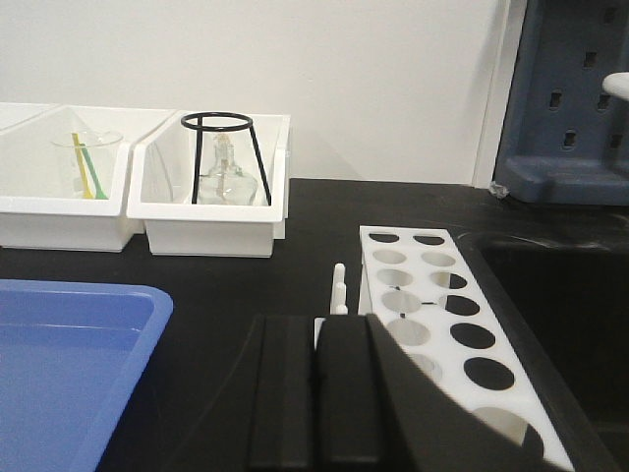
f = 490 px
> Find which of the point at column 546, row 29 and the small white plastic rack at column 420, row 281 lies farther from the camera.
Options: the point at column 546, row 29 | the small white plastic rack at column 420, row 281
the point at column 546, row 29
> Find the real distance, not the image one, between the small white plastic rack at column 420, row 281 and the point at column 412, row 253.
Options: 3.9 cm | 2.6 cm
3.9 cm
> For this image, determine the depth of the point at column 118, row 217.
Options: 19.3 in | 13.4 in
19.3 in
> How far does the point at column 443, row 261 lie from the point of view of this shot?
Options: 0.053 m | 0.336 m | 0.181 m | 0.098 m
0.336 m
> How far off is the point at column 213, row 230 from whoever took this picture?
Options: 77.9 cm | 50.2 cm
50.2 cm
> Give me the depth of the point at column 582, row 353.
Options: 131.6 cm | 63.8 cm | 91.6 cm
63.8 cm
